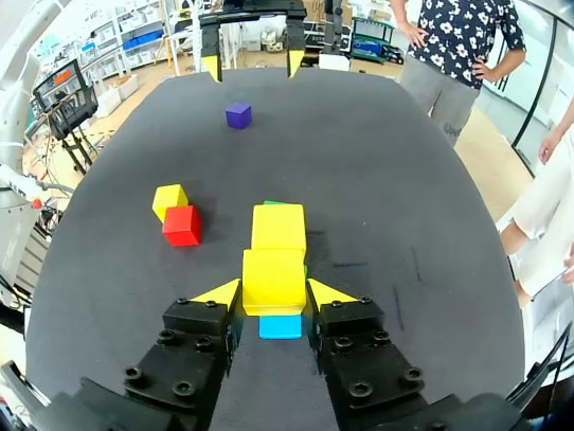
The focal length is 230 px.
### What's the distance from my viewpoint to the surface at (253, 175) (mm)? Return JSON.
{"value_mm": 272}

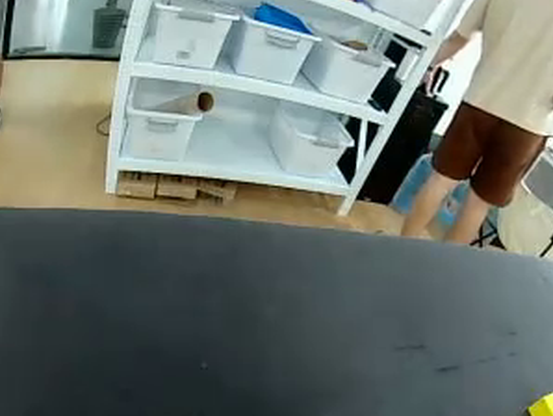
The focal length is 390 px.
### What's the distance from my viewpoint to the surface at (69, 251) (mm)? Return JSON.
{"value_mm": 345}

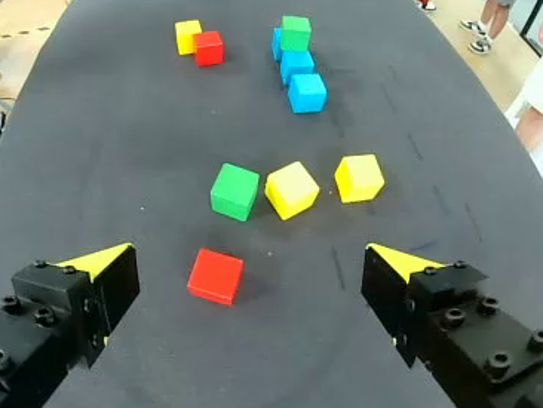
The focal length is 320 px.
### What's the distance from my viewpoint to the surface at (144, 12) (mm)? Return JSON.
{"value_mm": 381}

